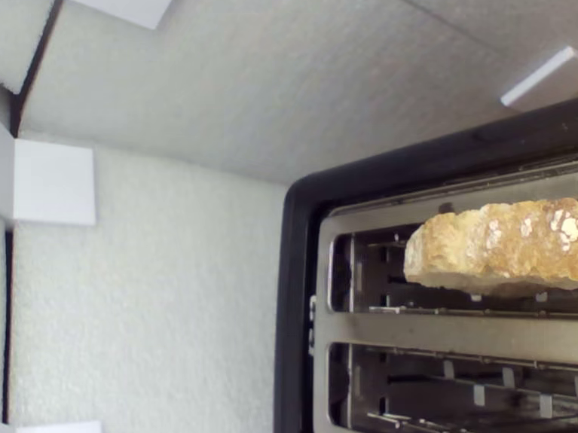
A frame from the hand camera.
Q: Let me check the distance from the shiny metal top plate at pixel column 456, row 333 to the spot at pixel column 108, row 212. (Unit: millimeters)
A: 338 millimeters
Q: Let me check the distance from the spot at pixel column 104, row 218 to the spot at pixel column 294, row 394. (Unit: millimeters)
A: 235 millimeters
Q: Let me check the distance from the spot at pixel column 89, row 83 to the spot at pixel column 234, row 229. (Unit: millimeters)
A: 196 millimeters
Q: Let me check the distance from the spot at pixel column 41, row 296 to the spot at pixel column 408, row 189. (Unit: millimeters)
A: 298 millimeters
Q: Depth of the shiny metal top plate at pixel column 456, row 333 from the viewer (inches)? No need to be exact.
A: 12 inches
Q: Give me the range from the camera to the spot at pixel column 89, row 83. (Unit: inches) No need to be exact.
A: 19 inches
